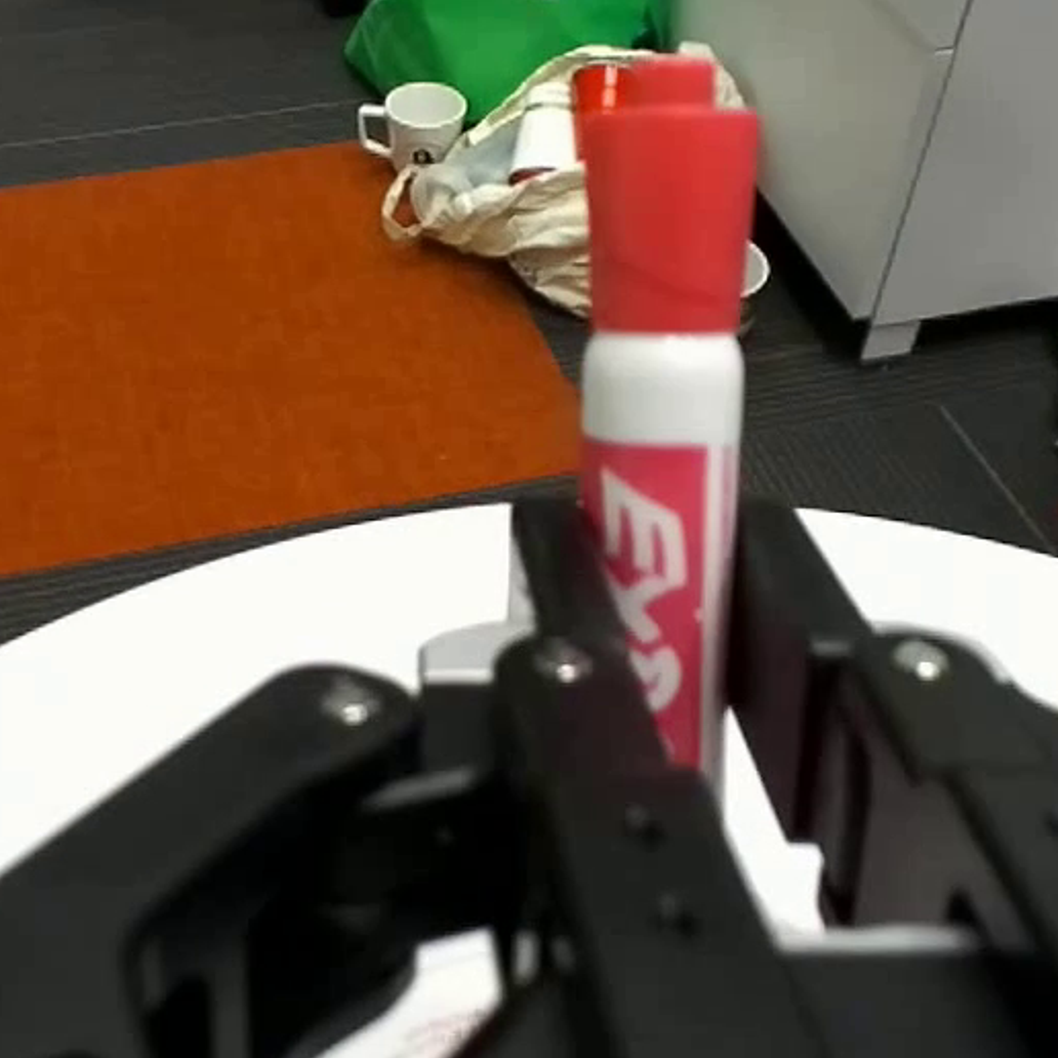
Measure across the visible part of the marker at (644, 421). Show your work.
Actual span ≈ 1.6 cm
Edge pixels: (583, 421), (741, 421)
Apparent span = 741 - 583 = 158 px
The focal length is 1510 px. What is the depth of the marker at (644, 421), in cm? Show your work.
Distance = focal length · actual span / apparent span = 1510 · 1.6 / 158 = 15.3 cm
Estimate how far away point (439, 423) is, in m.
1.489
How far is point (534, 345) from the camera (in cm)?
157.0
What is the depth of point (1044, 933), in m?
0.088
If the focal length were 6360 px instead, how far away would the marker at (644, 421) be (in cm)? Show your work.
Distance = focal length · actual span / apparent span = 6360 · 1.6 / 158 = 64.4 cm
